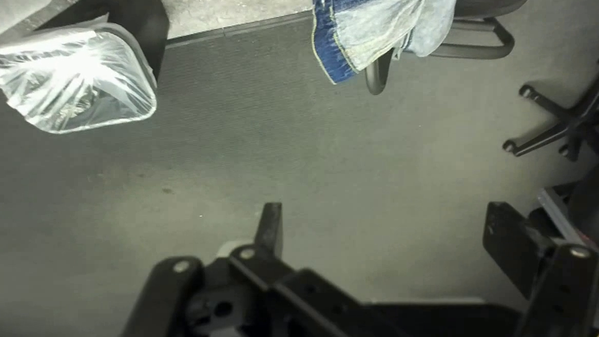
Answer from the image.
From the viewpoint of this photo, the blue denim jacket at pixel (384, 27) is 19.9 inches away.
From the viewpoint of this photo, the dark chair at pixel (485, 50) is 35.0 inches away.
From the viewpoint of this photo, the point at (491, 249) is 6.1 inches away.
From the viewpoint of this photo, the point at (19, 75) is 41.5 inches away.
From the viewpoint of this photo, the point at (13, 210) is 84.0 inches away.
